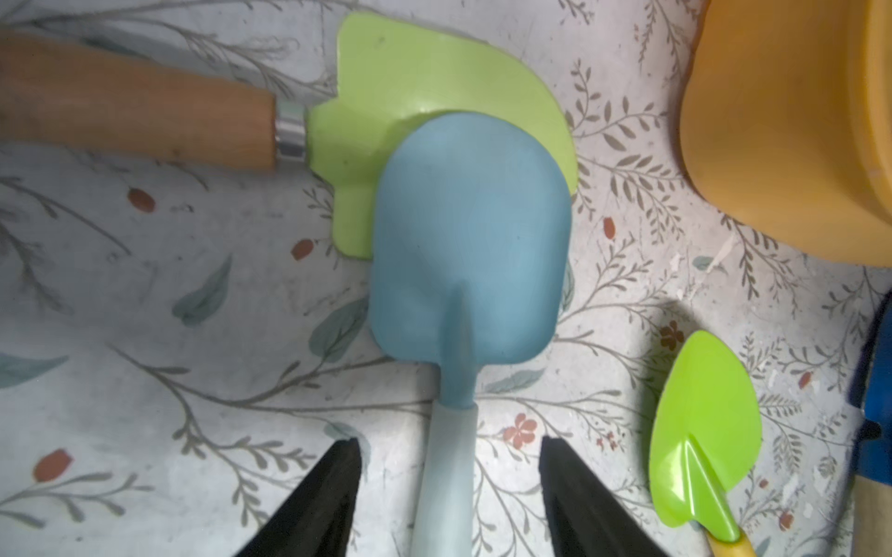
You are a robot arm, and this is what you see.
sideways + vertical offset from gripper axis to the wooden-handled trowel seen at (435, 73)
left 0.1 in, then up 3.9 in

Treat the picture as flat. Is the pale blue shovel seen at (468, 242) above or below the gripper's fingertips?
above

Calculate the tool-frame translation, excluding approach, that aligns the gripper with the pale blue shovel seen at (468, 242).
right 0.3 in, then up 1.9 in

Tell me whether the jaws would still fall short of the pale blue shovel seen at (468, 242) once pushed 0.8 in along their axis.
yep

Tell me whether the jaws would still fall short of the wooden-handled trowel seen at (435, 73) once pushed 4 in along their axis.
nope

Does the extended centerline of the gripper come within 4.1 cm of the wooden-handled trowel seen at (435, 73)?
nope

